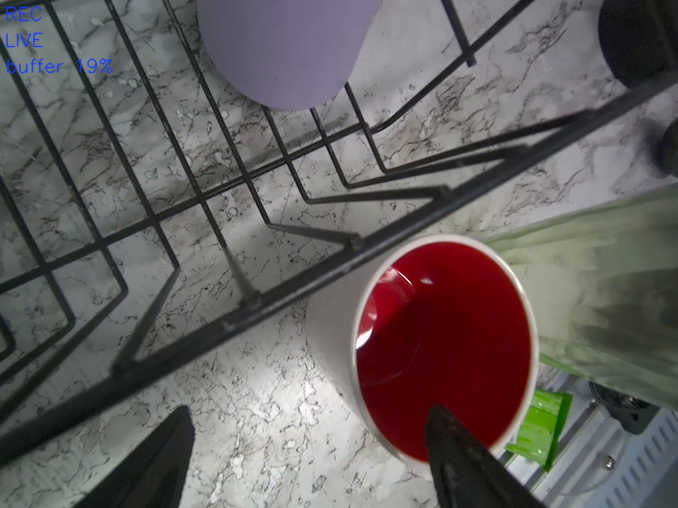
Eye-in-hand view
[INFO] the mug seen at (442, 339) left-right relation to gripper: Right.
